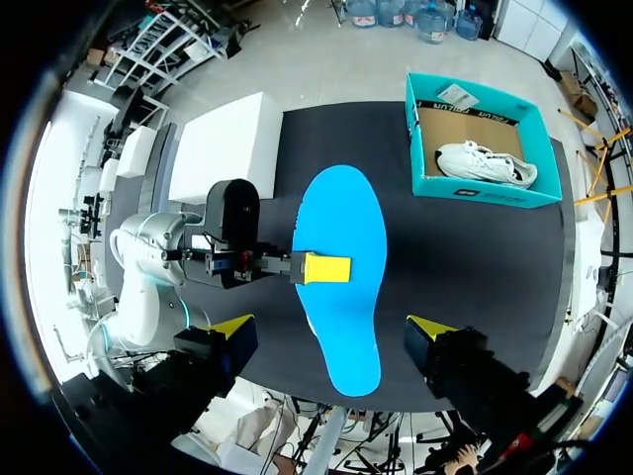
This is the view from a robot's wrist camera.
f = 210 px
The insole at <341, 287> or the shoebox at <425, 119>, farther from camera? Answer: The shoebox is further away.
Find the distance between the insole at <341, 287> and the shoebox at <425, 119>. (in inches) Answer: It comes to 21.9 in.
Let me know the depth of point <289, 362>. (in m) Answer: It's roughly 0.586 m from the lens.
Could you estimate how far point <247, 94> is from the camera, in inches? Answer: Roughly 62.1 in from the viewpoint.
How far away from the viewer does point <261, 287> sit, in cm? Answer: Looks like 60.7 cm.
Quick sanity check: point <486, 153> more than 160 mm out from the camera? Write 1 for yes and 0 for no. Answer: 1
